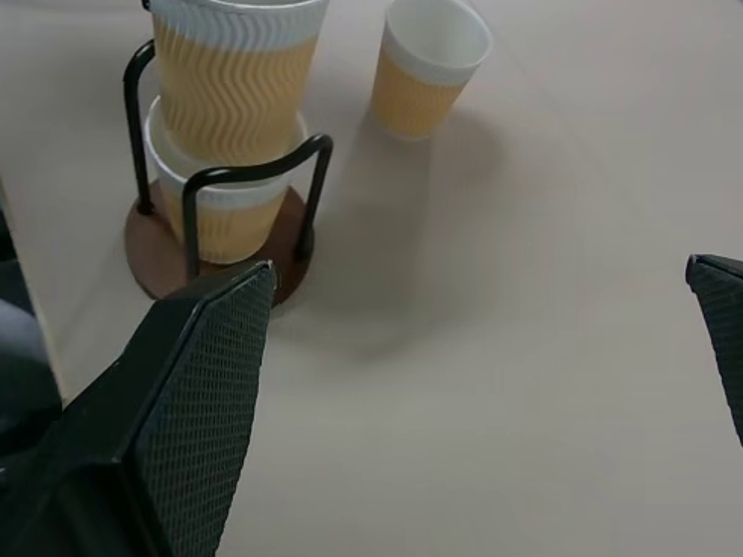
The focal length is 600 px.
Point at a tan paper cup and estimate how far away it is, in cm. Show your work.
Pixel: (235, 43)
Edge pixels: (158, 56), (317, 37)
Size in the image = sqrt((317 - 158)**2 + (56 - 37)**2) = 160 px
True size ~ 6.1 cm
Distance = focal length * true size / size in the image = 600 * 6.1 / 160 = 22.9 cm
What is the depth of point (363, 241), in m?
0.379
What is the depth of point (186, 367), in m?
0.067
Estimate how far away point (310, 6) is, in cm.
21.3
